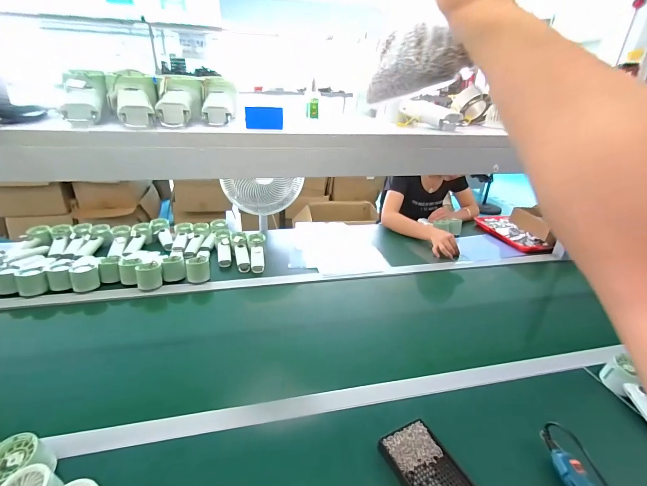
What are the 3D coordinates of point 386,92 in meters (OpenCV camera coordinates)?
(0.082, -0.194, 0.412)

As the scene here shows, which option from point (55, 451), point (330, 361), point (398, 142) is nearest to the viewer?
point (55, 451)

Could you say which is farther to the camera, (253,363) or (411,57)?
(253,363)

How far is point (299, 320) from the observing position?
115.7 centimetres

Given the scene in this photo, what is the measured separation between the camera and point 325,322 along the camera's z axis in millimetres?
1179

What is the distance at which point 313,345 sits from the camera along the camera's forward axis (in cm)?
116.2

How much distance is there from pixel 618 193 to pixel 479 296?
60.76 inches

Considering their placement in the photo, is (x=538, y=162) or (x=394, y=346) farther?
(x=394, y=346)

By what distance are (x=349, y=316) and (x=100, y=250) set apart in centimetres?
93.7

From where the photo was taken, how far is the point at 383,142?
1.58 m

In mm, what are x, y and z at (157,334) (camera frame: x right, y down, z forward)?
(-496, 271, 952)

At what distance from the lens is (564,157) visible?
9.02 inches

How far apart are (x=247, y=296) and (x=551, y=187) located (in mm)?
953

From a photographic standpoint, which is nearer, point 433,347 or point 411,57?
point 411,57

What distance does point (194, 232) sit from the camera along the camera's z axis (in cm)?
122.8

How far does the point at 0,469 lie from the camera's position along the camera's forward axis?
17.40 inches

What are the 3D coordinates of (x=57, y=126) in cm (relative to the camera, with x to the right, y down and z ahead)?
(-31.1, -13.6, 37.3)

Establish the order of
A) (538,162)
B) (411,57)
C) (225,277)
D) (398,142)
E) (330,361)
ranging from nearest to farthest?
(538,162)
(411,57)
(225,277)
(330,361)
(398,142)

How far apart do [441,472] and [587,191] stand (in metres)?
0.47

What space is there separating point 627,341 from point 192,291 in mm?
1023

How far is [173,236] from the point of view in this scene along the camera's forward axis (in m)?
1.22

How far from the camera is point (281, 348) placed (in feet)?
3.68
